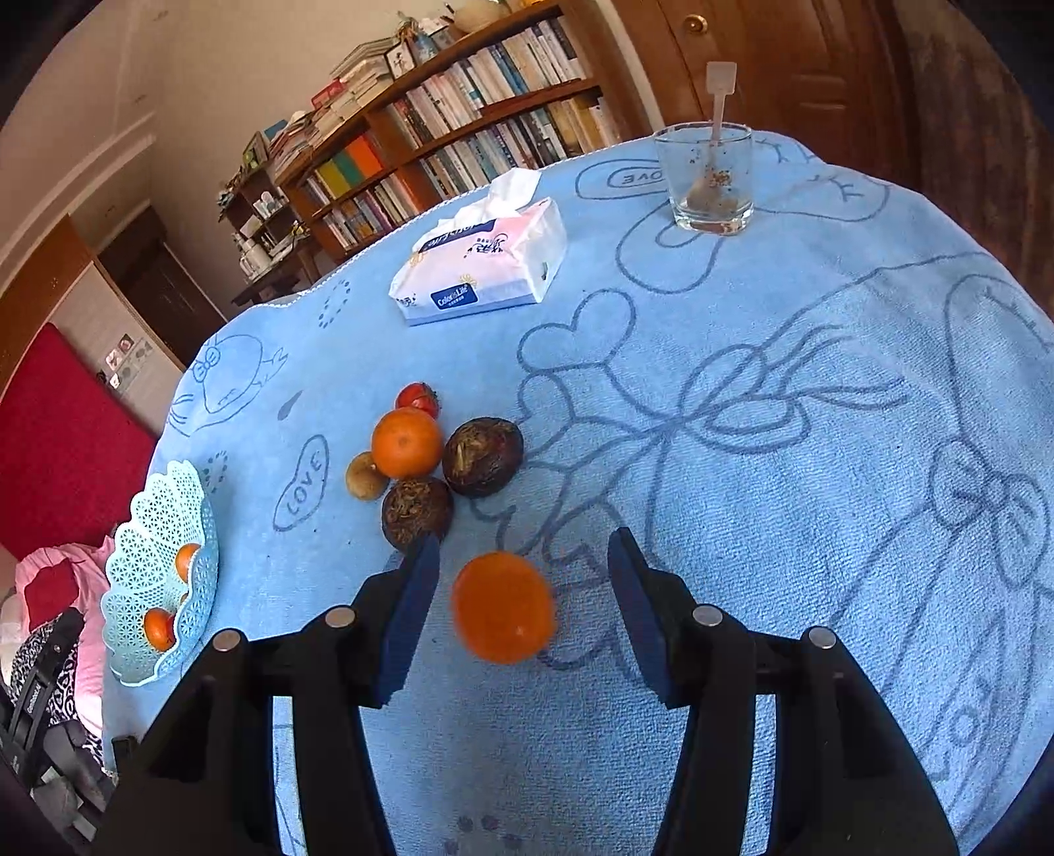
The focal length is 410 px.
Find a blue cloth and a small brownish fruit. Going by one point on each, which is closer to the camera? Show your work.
Blue cloth: pixel (810, 408), depth ≈ 14.4 cm
Small brownish fruit: pixel (485, 450), depth ≈ 18.3 cm
Depths: 14.4 < 18.3
Closer to the camera: blue cloth
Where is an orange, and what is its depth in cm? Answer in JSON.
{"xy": [502, 604], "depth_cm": 12.3}
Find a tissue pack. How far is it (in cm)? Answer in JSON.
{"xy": [499, 263], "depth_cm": 24.9}
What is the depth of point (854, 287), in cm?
16.1
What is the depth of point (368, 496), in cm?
21.6
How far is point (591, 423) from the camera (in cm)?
19.0
